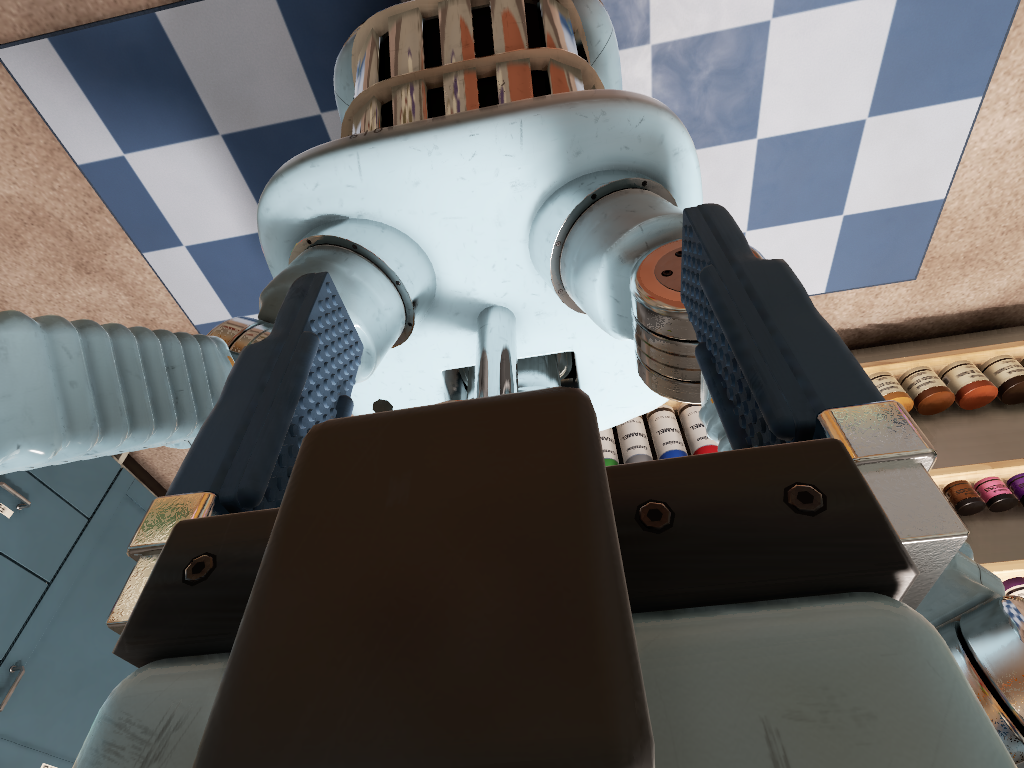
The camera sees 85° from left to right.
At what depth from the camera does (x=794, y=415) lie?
0.09 metres

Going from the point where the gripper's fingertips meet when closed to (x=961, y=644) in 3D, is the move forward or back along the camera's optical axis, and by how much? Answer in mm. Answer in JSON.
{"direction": "forward", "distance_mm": 73}

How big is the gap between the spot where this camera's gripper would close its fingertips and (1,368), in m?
0.26

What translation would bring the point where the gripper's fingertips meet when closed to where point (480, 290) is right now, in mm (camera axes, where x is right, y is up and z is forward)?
(-37, 85, 517)

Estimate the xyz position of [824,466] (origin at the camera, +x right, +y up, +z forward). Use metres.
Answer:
(0.039, -0.010, 0.069)

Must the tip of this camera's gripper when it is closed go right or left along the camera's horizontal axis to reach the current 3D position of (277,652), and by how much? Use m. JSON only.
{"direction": "left", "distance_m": 0.017}

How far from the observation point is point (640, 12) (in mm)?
912

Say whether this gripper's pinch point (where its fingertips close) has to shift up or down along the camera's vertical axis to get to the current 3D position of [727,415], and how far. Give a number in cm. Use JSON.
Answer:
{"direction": "down", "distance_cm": 3.5}

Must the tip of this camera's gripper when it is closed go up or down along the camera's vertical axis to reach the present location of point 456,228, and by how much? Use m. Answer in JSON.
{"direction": "up", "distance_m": 0.145}

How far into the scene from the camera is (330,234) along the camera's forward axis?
583mm

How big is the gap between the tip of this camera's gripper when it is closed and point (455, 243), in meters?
0.49

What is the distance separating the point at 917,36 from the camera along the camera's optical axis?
94.3 centimetres

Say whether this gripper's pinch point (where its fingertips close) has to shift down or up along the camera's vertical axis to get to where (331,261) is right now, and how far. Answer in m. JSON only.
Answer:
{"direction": "up", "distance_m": 0.097}

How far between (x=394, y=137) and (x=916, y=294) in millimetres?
1320

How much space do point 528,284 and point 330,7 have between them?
0.63 metres

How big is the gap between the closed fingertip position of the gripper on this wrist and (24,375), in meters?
0.26

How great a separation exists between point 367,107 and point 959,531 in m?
0.79

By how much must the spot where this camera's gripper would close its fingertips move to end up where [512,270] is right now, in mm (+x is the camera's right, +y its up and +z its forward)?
(2, 106, 498)

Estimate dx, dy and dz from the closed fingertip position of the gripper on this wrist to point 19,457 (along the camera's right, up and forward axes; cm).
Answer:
(-23.0, -6.3, 10.4)

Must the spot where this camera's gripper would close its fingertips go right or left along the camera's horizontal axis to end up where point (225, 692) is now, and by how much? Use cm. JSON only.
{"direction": "left", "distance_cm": 2.0}
